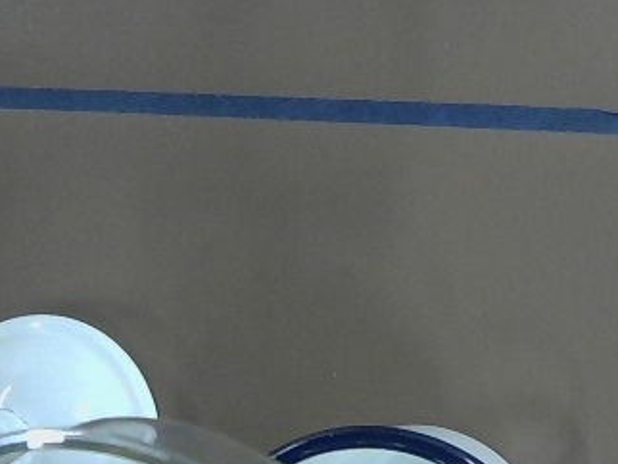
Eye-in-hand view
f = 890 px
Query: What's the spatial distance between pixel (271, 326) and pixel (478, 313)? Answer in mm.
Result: 84
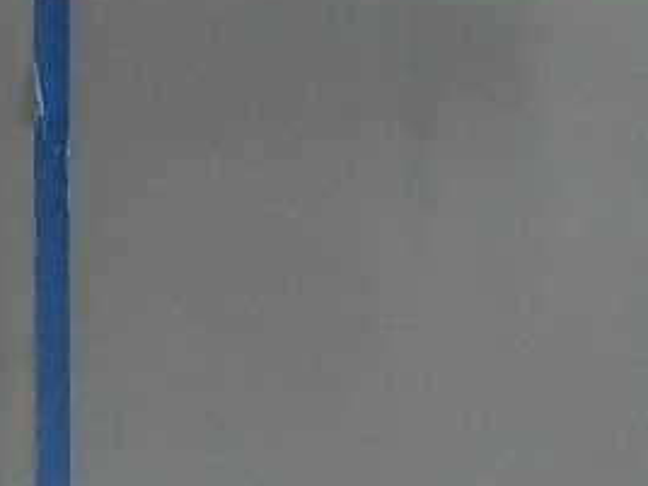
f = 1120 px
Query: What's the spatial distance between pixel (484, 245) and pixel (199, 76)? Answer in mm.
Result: 95
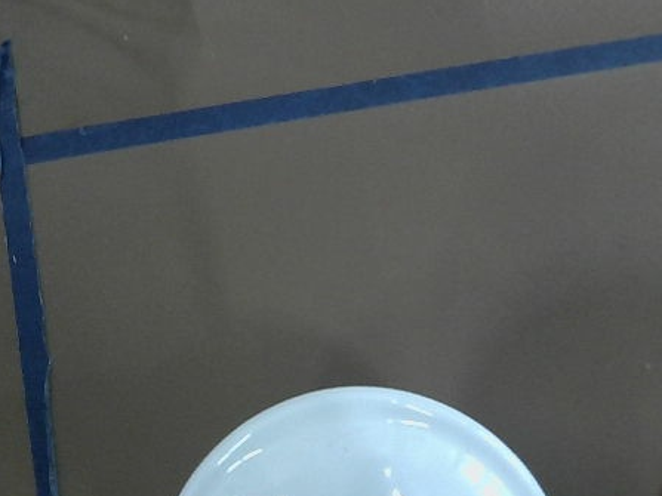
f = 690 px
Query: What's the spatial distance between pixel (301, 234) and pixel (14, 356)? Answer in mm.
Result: 105
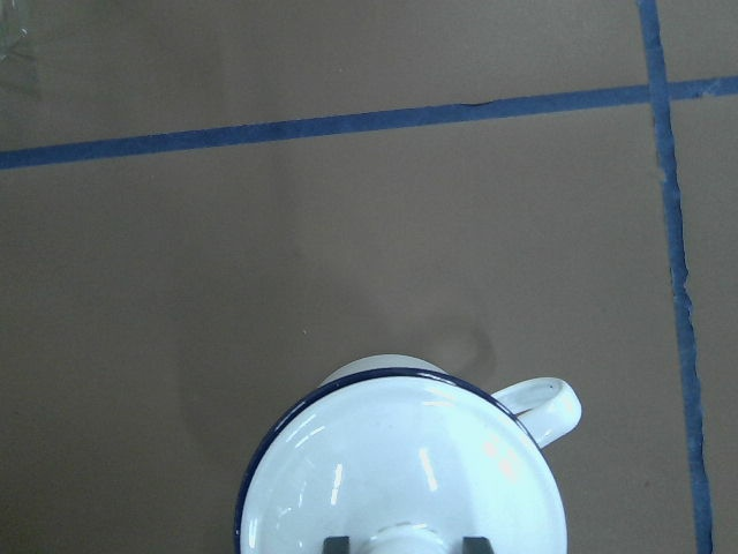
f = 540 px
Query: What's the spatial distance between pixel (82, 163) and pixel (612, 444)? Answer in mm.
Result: 320
